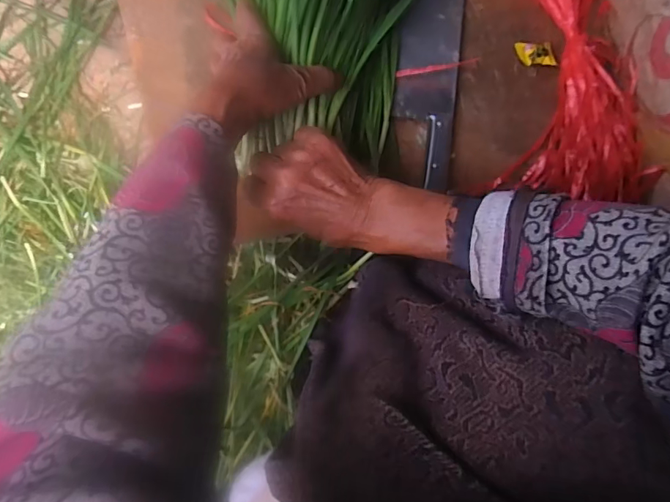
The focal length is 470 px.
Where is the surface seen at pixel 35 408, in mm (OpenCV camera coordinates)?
(-139, 73, 218)

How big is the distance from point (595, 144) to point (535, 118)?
69mm

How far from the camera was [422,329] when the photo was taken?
1.196 feet

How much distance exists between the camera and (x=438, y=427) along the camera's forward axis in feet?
1.024

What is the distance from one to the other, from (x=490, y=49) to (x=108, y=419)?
50.1 cm

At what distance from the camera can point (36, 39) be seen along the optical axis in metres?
0.748

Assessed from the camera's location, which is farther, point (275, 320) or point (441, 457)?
point (275, 320)

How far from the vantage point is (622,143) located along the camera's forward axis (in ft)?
1.659

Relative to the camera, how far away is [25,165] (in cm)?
71.5

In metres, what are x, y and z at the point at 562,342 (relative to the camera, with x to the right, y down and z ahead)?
(0.146, 0.059, 0.297)

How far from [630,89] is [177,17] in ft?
1.603

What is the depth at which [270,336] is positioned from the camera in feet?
2.067

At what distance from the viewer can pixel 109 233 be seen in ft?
0.904

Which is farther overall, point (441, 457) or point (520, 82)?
point (520, 82)

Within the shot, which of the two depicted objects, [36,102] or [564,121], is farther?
[36,102]

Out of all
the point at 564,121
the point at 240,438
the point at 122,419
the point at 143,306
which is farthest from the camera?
the point at 240,438

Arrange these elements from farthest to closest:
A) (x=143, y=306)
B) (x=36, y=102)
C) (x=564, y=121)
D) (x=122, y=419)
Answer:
(x=36, y=102) > (x=564, y=121) > (x=143, y=306) > (x=122, y=419)

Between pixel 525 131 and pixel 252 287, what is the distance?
40.6 cm

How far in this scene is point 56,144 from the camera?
72.0 centimetres

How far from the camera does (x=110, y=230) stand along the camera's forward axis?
27.7 centimetres

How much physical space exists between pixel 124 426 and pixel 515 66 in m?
0.507

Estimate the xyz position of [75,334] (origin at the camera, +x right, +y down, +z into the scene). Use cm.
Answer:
(-13.8, 4.4, 24.9)

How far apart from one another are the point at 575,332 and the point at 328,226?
0.186 meters
